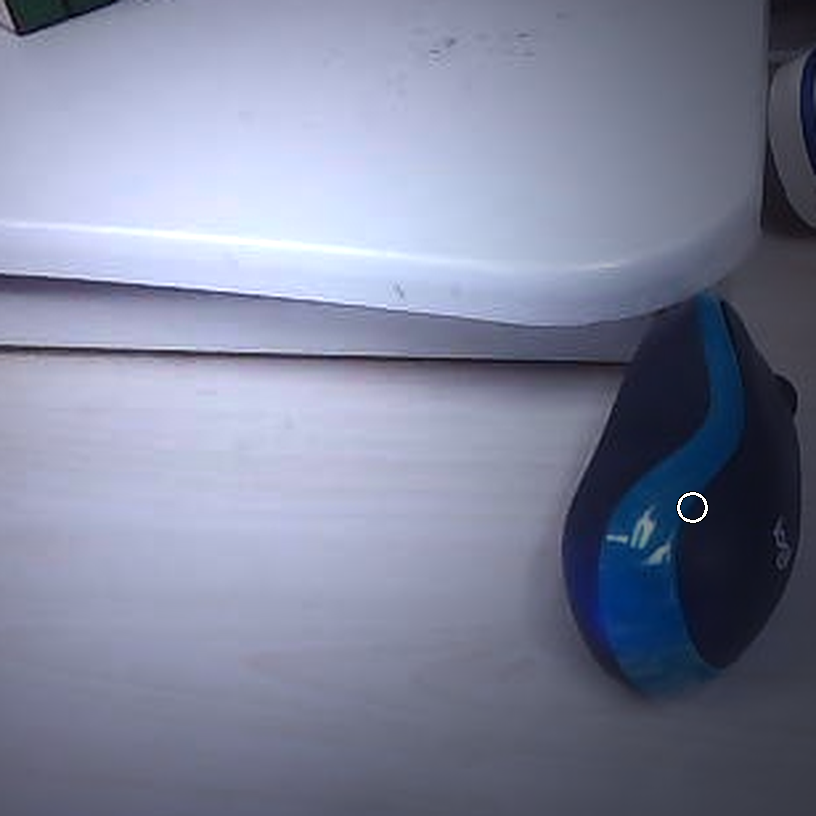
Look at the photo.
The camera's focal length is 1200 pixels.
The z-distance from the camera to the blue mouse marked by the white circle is 234 mm.
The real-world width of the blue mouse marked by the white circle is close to 46 mm.
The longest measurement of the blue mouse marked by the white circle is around 81 mm.
